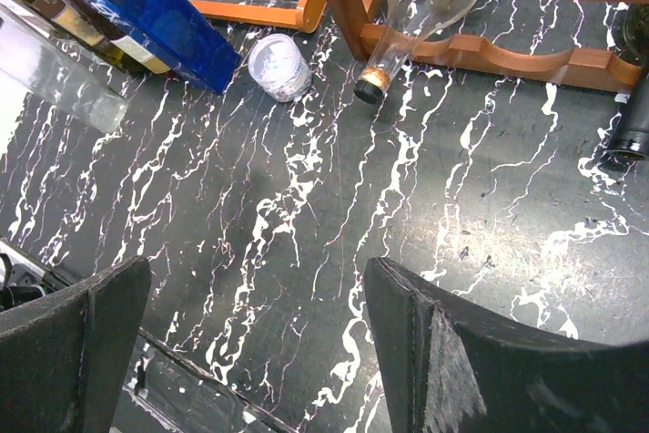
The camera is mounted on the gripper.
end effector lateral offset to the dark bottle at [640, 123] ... 0.281 meters right
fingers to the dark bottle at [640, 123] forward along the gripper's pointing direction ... 0.156 meters
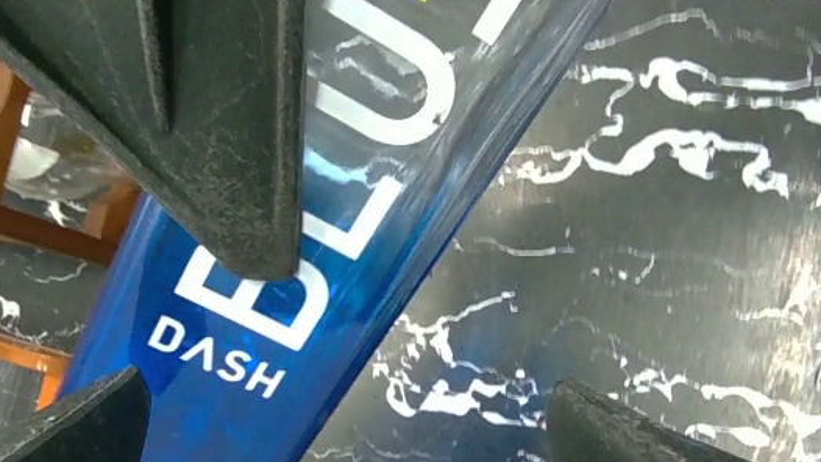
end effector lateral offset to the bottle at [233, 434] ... 0.025 meters left
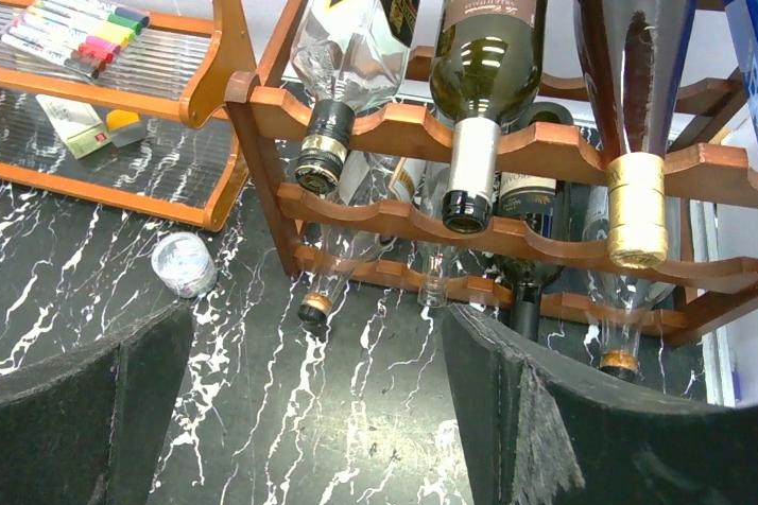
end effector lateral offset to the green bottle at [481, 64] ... 0.098 meters right
